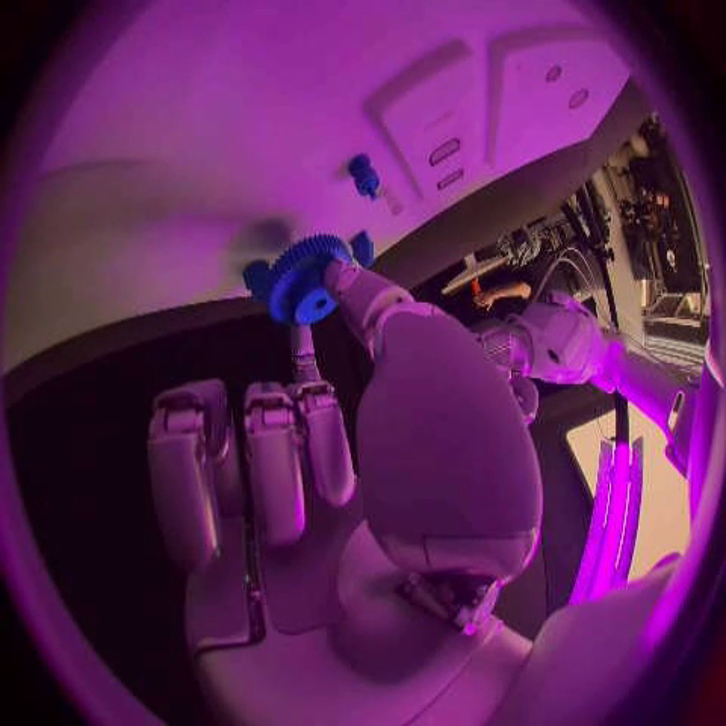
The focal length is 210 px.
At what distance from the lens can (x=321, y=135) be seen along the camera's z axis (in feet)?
0.23

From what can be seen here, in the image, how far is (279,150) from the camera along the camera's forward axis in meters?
0.07

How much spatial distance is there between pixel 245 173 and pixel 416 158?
9.7 centimetres

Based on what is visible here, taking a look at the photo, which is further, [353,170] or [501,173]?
[501,173]

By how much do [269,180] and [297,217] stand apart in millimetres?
37

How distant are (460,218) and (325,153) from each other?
23.4 centimetres

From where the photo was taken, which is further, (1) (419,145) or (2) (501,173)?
(2) (501,173)

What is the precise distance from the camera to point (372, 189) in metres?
0.10

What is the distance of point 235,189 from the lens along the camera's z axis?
7.3 centimetres

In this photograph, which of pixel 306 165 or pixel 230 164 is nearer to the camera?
pixel 230 164

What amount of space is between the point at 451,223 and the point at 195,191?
0.29 m

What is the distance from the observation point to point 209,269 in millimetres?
112

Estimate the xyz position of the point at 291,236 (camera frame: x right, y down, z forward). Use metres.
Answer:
(-0.048, -0.074, 0.134)

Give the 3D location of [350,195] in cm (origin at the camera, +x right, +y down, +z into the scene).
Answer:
(-0.5, -9.2, 12.2)

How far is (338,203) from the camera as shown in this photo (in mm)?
124

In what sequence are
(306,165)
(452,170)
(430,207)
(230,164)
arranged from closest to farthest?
(230,164) < (306,165) < (452,170) < (430,207)

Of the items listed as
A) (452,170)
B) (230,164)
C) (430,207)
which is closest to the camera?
(230,164)

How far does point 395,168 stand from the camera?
0.363ft

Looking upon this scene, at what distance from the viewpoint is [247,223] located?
0.321 ft

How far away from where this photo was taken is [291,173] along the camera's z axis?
83 mm

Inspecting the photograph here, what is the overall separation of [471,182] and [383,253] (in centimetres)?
13.4

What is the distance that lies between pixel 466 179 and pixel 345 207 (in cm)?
11.4

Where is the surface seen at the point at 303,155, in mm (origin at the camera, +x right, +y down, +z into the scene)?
(-26, -80, 77)
